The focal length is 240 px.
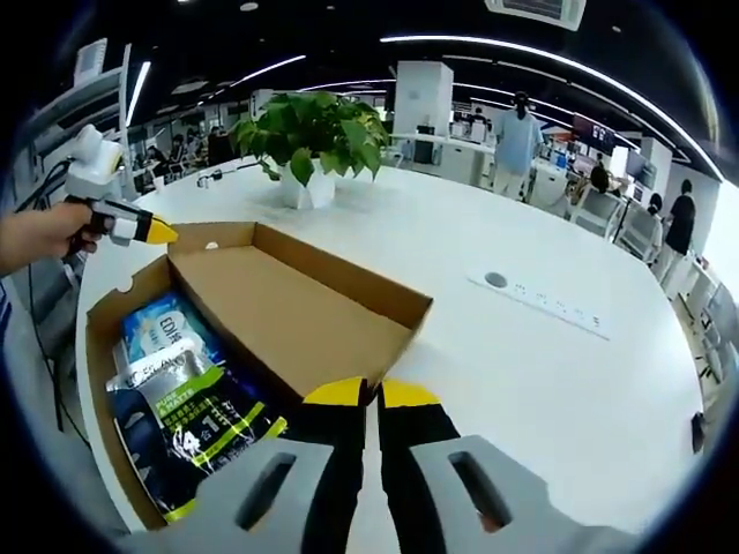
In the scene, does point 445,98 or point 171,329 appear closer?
point 171,329

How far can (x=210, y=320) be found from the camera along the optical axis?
193mm

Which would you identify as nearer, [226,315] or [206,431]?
[206,431]

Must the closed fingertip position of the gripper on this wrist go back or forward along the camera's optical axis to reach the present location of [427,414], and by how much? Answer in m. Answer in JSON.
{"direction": "back", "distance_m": 0.052}

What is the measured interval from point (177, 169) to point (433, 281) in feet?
18.515

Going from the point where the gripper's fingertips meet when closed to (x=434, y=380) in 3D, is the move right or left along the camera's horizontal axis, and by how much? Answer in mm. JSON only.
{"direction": "right", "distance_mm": 54}

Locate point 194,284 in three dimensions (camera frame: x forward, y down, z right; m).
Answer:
(0.213, 0.012, -0.190)

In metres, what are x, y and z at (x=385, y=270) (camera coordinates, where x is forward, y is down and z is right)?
(0.376, -0.004, 0.022)

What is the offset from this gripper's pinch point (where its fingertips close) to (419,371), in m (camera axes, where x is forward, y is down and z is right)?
(0.108, 0.047, 0.040)

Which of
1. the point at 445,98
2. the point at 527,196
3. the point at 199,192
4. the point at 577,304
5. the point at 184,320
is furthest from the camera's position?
the point at 445,98

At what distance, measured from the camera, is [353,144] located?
438mm

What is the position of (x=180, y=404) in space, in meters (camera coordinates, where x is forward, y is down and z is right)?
(0.123, 0.101, -0.145)

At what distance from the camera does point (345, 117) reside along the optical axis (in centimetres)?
44.0

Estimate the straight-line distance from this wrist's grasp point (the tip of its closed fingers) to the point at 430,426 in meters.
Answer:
0.061

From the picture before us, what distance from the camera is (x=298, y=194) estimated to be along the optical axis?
1.775 ft

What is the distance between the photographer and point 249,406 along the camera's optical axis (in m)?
0.140

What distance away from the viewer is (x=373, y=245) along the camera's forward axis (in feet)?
1.429

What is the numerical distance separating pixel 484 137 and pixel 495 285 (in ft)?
17.011

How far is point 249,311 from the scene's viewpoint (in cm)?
20.3

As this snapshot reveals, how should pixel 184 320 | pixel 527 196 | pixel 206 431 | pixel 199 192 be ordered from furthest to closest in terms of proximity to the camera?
pixel 527 196 → pixel 199 192 → pixel 184 320 → pixel 206 431

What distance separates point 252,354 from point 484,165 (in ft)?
11.800

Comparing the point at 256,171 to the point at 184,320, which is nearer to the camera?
the point at 184,320

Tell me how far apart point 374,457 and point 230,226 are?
0.349m

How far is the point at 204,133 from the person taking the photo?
14.183 feet

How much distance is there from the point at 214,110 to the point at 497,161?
6464mm

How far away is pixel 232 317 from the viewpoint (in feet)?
0.614

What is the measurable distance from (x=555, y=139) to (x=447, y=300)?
667.9 centimetres
